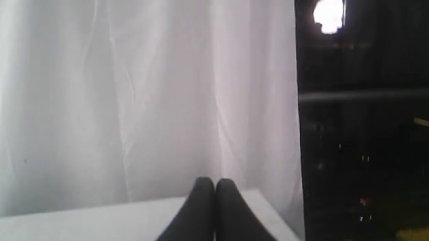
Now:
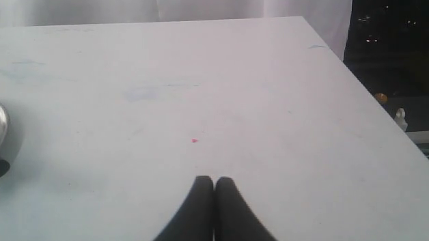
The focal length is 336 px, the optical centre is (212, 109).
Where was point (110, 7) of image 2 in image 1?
[81, 191]
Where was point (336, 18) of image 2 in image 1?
[287, 187]
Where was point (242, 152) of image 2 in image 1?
out of view
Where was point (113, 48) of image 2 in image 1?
[82, 237]
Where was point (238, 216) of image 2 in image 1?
on the gripper
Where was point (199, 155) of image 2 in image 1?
out of view
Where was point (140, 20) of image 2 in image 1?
[109, 200]
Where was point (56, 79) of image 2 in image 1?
out of view
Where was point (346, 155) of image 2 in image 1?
out of view
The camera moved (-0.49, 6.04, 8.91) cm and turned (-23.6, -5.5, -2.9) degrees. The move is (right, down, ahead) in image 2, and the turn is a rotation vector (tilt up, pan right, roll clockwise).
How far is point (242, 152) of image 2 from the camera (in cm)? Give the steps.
Match in image 1: out of view, so can't triangulate
Depth by eye ≈ 38.3 cm
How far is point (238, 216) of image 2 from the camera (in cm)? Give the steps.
Match in image 1: it moves with the camera, so can't triangulate
Depth by eye ≈ 8.5 cm
